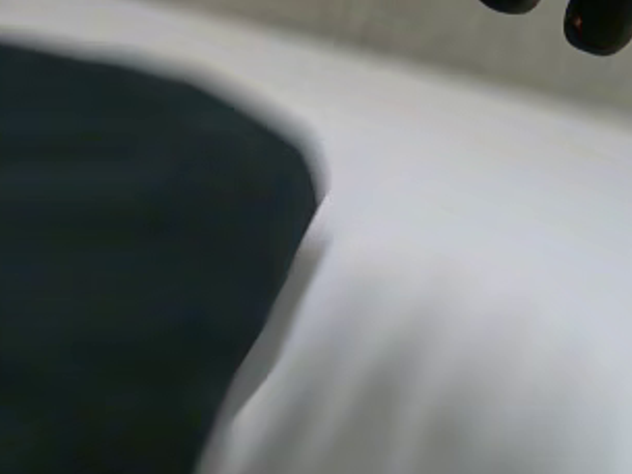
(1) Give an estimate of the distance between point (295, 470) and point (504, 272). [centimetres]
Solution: around 16.3 centimetres
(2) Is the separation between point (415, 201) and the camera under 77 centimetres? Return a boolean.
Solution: true
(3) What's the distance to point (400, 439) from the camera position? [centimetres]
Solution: around 24.2 centimetres
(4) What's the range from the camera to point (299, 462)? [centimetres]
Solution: around 22.6 centimetres
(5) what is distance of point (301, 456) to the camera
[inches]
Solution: around 9.0 inches
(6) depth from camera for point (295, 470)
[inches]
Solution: around 8.8 inches
